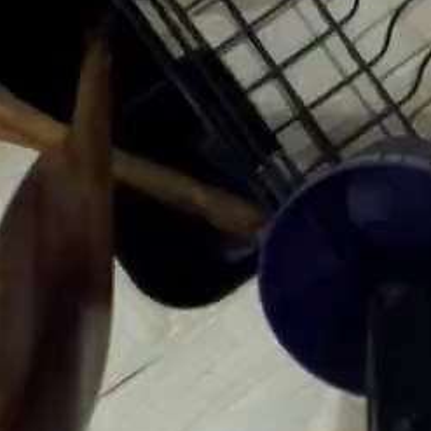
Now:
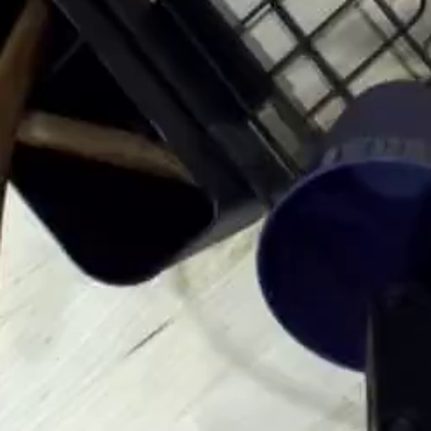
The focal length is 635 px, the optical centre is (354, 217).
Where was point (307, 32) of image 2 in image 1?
[307, 103]
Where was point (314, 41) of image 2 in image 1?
[313, 111]
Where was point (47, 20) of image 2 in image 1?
[112, 63]
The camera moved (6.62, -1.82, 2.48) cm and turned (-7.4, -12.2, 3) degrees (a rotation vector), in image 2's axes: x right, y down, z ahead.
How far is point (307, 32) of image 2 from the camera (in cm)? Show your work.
Same point in image 1: (307, 103)
Lens distortion: small
With the camera's turn undone = (307, 103) rotated by (7.4, 12.2, -3) degrees = (435, 14)
Parallax in x = 435 - 307 = 128 px
Pixels from centre = 435 - 354 = 81 px
Depth = (focal length * move right - pixels from centre * move ahead) / parallax = (635 * 6.62 - 81 * 2.48) / 128 = (4203.7 - 200.88) / 128 = 4002.82 / 128 = 31.3 cm
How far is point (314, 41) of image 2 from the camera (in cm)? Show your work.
Same point in image 1: (313, 111)
Lens distortion: small
With the camera's turn undone = (313, 111) rotated by (7.4, 12.2, -3) degrees = (442, 22)
Parallax in x = 442 - 314 = 128 px
Pixels from centre = 442 - 354 = 88 px
Depth = (focal length * move right - pixels from centre * move ahead) / parallax = (635 * 6.62 - 88 * 2.48) / 128 = (4203.7 - 218.24) / 128 = 3985.46 / 128 = 31.1 cm
